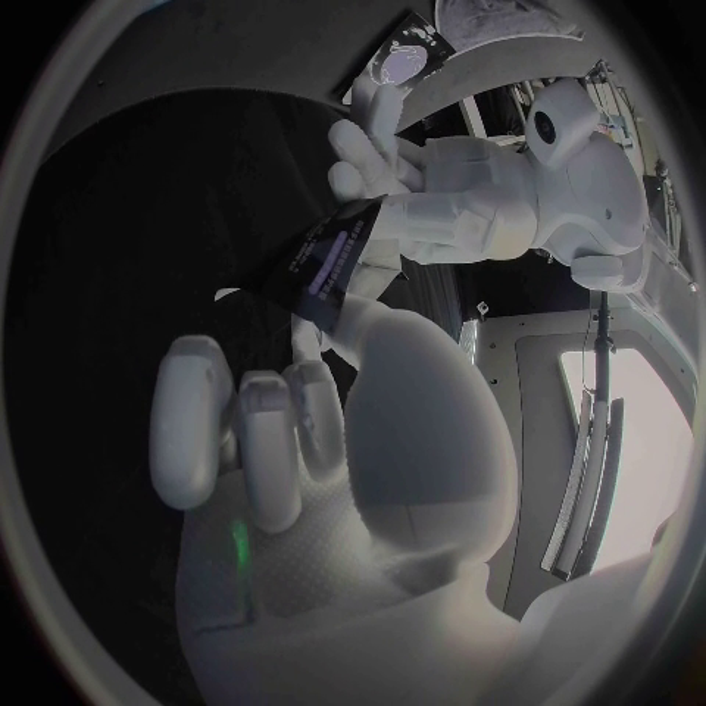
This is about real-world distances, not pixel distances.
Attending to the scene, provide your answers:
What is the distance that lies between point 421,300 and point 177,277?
141.2cm

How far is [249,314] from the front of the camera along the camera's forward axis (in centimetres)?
47.8

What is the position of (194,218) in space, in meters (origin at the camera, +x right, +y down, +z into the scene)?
(-0.369, -0.260, 0.352)

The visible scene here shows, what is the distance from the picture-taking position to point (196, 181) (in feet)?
1.120

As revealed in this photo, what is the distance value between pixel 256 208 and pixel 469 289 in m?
2.847

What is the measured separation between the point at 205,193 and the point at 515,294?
10.293 ft

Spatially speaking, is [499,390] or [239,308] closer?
[239,308]

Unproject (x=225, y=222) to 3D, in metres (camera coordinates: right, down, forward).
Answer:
(-0.315, -0.269, 0.414)

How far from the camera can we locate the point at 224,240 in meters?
0.415

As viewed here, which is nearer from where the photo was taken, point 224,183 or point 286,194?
point 224,183

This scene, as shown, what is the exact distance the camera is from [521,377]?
1513 mm

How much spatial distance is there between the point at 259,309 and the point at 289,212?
0.275 m

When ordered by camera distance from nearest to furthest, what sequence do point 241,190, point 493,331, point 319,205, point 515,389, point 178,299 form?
point 178,299, point 241,190, point 319,205, point 515,389, point 493,331

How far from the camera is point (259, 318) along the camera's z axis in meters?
0.501

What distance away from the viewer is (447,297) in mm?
2049

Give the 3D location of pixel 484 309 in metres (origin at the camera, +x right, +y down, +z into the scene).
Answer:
(1.943, -0.492, 2.397)

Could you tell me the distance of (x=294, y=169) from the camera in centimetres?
56.3

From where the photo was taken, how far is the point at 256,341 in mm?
495

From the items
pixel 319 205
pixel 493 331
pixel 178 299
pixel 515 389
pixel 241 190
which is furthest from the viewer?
pixel 493 331

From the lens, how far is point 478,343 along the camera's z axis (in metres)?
2.218

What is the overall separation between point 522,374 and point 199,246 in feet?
7.991

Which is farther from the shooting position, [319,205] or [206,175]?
[319,205]

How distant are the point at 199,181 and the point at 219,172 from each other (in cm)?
6.4
